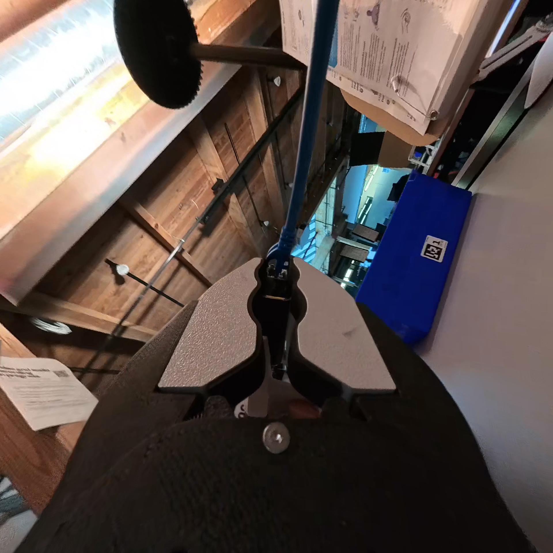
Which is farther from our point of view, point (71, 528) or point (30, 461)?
point (30, 461)

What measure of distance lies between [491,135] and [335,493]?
62.6cm

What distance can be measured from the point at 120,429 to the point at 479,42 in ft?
1.40

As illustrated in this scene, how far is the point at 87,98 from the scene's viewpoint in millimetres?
1559

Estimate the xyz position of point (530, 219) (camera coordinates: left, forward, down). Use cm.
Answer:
(-21.6, 19.7, -4.8)

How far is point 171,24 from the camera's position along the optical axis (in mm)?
920

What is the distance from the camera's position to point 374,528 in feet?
0.13

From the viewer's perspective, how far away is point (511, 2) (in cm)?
22.5

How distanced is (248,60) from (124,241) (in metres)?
2.60

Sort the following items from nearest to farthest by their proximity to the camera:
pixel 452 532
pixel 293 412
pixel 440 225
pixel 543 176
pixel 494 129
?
pixel 452 532 → pixel 293 412 → pixel 543 176 → pixel 440 225 → pixel 494 129

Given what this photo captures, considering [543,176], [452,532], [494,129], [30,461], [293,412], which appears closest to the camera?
[452,532]

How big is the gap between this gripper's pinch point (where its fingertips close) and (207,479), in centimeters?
11.2

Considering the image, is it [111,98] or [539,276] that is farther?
[111,98]

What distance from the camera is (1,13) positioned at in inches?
49.92

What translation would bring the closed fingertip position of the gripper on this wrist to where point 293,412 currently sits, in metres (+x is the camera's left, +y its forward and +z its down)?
(-0.011, 0.004, 0.095)

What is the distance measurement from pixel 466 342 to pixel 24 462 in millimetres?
1127

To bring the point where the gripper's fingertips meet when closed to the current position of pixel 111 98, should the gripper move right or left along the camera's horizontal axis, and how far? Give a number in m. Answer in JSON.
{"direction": "left", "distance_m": 1.190}

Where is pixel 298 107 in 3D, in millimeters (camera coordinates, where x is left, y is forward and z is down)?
(-433, 4562, -3316)

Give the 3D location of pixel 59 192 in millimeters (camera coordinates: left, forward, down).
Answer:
(1467, 1570, -570)

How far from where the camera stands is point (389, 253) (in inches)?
13.96

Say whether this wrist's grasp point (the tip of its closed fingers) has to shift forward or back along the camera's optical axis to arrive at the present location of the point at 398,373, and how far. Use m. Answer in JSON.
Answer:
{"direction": "back", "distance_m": 0.077}

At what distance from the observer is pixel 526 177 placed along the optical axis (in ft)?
0.77

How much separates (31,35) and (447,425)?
207.1cm

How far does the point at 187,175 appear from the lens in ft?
10.32

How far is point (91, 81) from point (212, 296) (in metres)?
2.30

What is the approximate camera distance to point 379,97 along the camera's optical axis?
39.6 cm

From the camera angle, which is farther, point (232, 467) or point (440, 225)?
point (440, 225)
